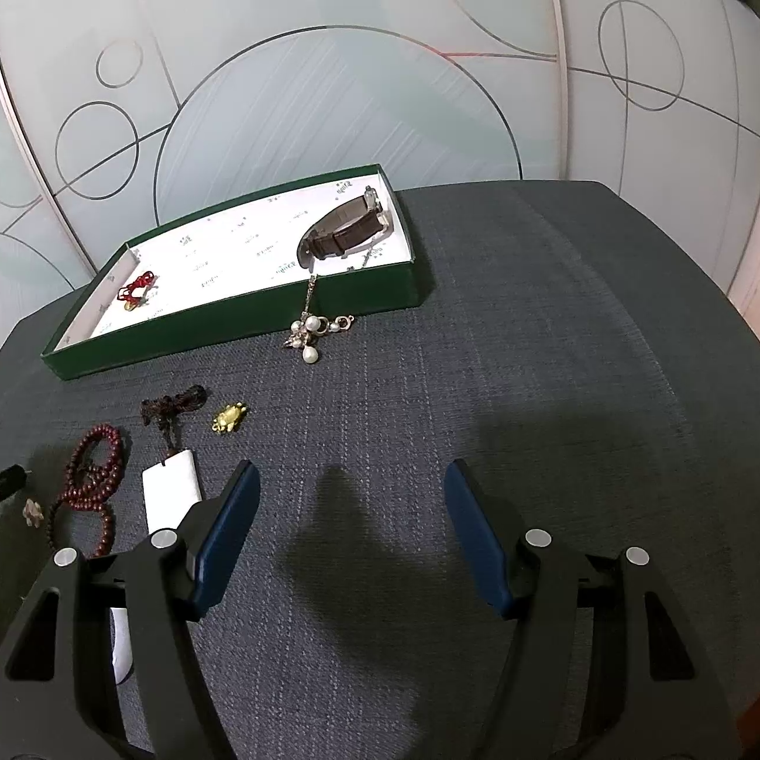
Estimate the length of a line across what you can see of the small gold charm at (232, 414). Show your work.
Physical span ≈ 2.3 cm
Edges: (215, 432), (244, 403)
Span in the image = sqrt((244 - 215)^2 + (432 - 403)^2) = 41 px
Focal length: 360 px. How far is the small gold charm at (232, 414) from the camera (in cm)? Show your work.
Depth = focal length * physical span / span in the image = 360 * 2.3 / 41 = 20.2 cm
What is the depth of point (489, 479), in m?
0.145
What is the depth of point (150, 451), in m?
0.190
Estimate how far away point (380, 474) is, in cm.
15.7
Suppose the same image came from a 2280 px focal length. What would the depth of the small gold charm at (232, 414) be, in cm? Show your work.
Depth = focal length * physical span / span in the image = 2280 * 2.3 / 41 = 127.9 cm
